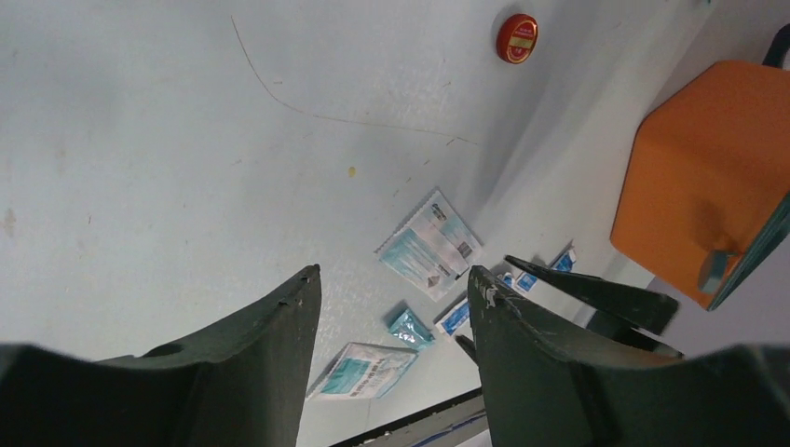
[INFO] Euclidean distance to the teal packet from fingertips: 19.9cm.
